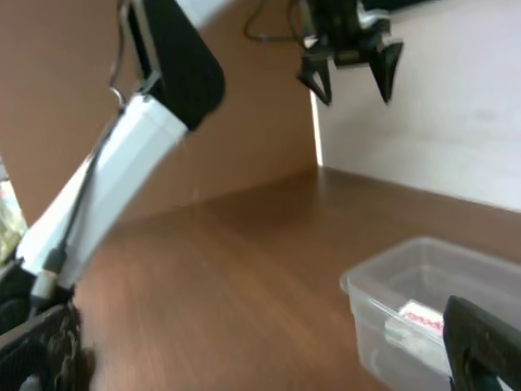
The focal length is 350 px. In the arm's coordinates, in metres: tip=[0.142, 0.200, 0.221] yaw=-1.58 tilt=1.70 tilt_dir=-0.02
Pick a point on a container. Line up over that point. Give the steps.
Container: at (399, 286)
Going straight down, the gripper lands: below the image
Offset right in the image ≈ 0.143 m
Offset up in the image ≈ 0.261 m
Image right, in the arm's axes = (cos(yaw), sin(yaw)) = (cos(-1.58), sin(-1.58)) = (-0.009, -1.000)
Image up, in the arm's axes = (-sin(yaw), cos(yaw)) = (1.000, -0.009)
Move = offset right · image right + offset up · image up = 0.143 · (-0.009, -1.000) + 0.261 · (1.000, -0.009) = (0.260, -0.145) m
Target = tip + move = (0.142, 0.200) + (0.260, -0.145) = (0.402, 0.055) m
Length of the move = √(0.260² + (-0.145)²) = 0.298 m
Lined up before moving (within 0.02 m)? 0.298 ≥ 0.02, so no
